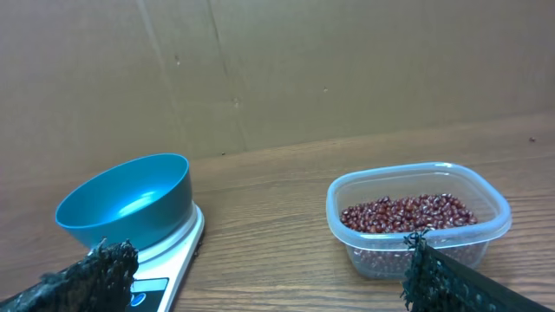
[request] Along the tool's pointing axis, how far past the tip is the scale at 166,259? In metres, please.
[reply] 0.185 m.
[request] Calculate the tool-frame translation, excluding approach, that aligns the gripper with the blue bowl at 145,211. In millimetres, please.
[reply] Left 144 mm, then down 115 mm.
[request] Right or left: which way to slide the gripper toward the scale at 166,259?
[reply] Left.
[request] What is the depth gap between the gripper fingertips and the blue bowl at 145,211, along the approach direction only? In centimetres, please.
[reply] 18.2 cm.
